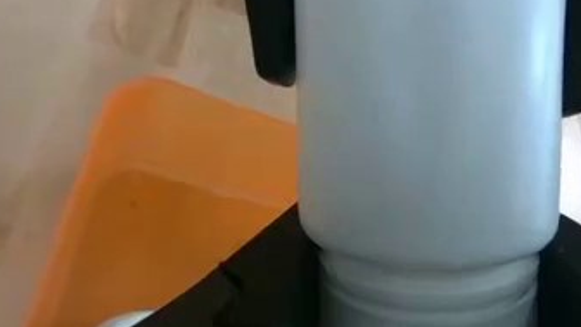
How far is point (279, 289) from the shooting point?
2.77 inches

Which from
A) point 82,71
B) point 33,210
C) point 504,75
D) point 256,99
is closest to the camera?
point 504,75

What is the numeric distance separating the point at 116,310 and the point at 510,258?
0.20 metres

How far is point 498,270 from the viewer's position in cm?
7.6

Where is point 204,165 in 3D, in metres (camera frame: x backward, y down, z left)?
(-0.278, 0.000, 0.039)

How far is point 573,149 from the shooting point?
40.9 centimetres

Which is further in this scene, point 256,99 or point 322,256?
point 256,99

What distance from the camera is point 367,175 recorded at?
74 millimetres

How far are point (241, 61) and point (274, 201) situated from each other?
0.261 ft

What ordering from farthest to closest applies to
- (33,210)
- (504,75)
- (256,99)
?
1. (256,99)
2. (33,210)
3. (504,75)

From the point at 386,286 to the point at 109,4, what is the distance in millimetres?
256

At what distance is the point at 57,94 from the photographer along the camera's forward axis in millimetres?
266

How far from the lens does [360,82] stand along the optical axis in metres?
0.07

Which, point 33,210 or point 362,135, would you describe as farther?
point 33,210

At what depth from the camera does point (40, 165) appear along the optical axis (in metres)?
0.25

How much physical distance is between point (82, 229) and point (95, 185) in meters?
0.02

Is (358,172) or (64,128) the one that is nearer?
(358,172)

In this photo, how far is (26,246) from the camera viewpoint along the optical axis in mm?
240

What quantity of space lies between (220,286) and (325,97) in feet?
0.09

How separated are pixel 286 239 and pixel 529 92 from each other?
4.1 cm

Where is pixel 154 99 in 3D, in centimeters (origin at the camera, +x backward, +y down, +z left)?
(-22.3, -2.5, 5.0)

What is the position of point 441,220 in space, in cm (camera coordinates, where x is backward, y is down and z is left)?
(-7.2, 0.7, -2.0)

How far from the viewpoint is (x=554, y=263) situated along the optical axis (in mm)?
77
